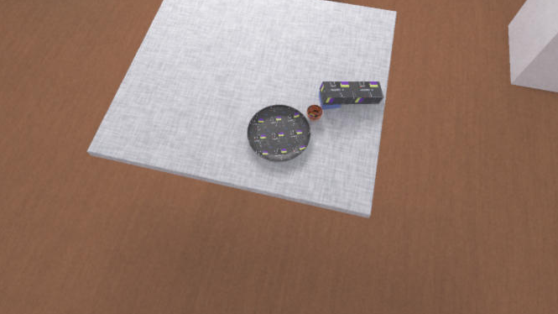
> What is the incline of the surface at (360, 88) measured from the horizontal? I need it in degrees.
11°.
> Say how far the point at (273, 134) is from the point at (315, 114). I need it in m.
0.139 m.
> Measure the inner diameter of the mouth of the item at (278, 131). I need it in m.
0.176 m.
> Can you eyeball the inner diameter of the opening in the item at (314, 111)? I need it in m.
0.043 m.
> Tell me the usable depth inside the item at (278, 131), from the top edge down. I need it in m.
0.020 m.
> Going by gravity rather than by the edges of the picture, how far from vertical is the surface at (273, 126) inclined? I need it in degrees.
90°.
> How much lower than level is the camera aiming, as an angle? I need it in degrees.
66°.
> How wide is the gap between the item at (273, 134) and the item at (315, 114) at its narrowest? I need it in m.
0.007 m.
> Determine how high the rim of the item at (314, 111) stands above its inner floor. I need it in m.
0.028 m.
